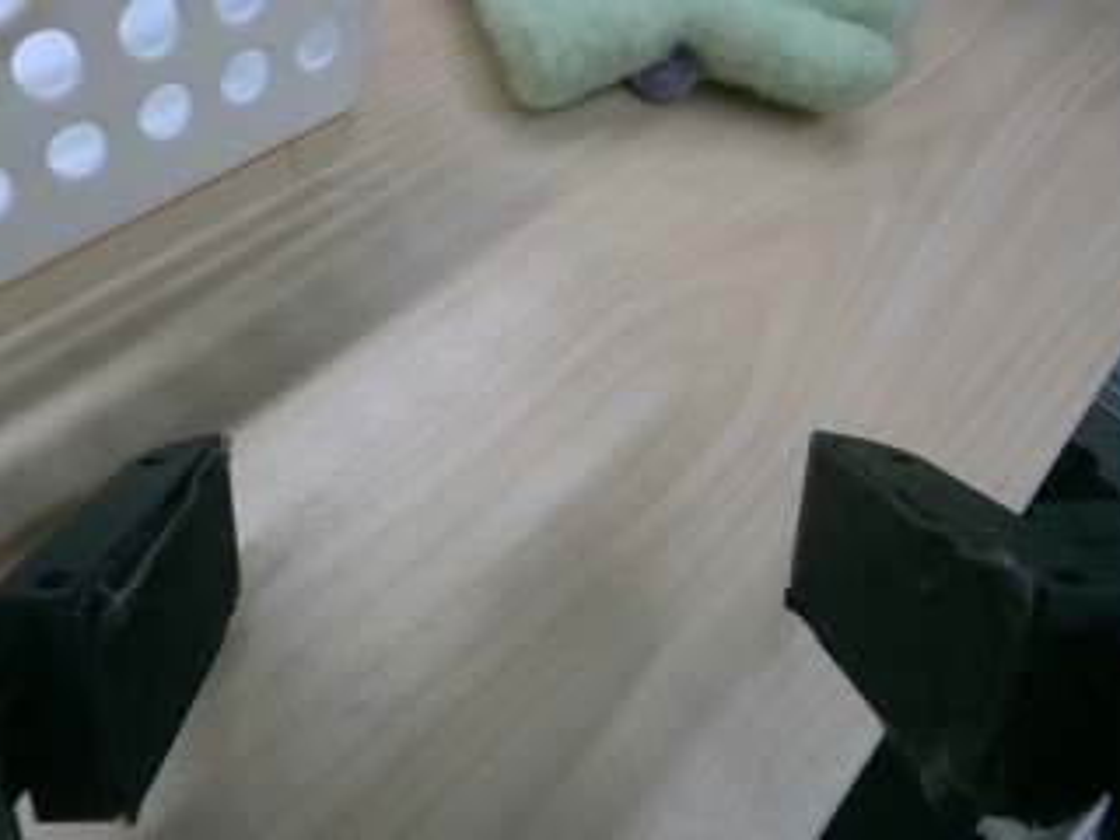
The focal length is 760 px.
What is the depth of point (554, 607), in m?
0.116
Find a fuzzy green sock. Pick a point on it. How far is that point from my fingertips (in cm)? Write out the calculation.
Where the fingertips would meet: at (523, 470), depth: about 11.4 cm
Fuzzy green sock: at (806, 50), depth: about 16.2 cm
Ahead = object depth - fingertip depth = 16.2 - 11.4 = 4.8 cm
Right of the fingertips: about 6.5 cm
Down from the fingertips: about -8.7 cm
Straight-line distance = sqrt(ahead^2 + right^2 + down^2) = sqrt(4.8^2 + 6.5^2 + (-8.7)^2) = 11.9 cm
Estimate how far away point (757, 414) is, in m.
0.139
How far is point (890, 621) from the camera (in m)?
0.075
